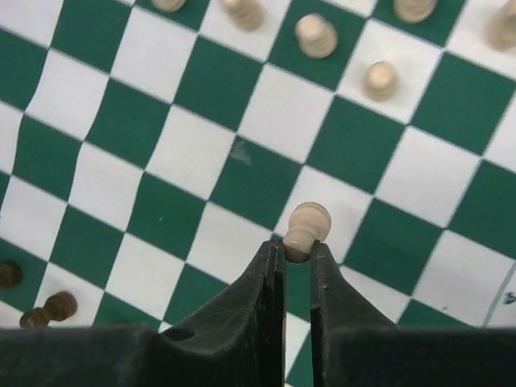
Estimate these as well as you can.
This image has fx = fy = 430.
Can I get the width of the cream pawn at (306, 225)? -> about 1.4 centimetres
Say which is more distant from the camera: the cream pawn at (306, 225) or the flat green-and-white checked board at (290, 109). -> the flat green-and-white checked board
